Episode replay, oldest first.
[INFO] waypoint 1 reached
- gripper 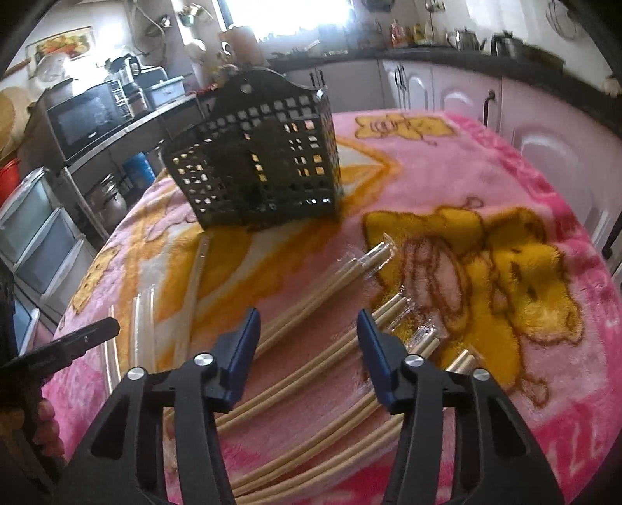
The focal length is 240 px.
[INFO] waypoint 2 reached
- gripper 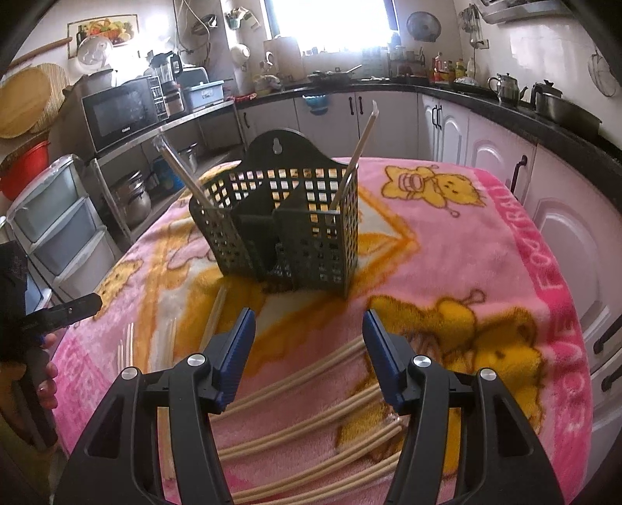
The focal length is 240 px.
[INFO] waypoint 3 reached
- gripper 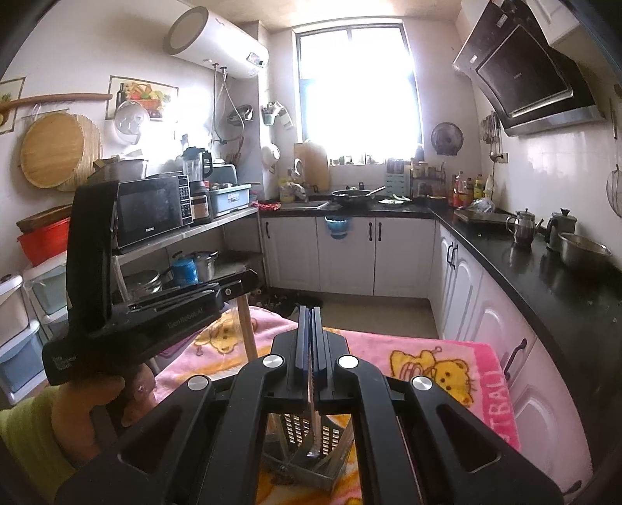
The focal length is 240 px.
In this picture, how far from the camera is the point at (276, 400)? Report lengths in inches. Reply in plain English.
2.6 in.

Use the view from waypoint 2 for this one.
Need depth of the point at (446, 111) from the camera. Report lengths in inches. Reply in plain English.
Roughly 30.8 in from the viewpoint.

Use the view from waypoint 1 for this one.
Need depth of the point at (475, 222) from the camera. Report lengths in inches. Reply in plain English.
It's about 7.0 in away.

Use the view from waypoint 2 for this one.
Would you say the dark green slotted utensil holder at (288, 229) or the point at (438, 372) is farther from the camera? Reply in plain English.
It would be the dark green slotted utensil holder at (288, 229).

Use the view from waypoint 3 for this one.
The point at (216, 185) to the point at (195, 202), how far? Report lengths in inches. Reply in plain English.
Straight line: 14.0 in.

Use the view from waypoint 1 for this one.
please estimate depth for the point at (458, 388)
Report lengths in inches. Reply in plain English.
Approximately 2.4 in.

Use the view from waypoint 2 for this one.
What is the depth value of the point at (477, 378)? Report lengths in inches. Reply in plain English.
2.4 in, roughly.

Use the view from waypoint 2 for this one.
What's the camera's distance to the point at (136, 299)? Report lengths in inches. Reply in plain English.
Close to 11.9 in.

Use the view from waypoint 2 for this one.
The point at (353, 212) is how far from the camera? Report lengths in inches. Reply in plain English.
Somewhere near 8.9 in.

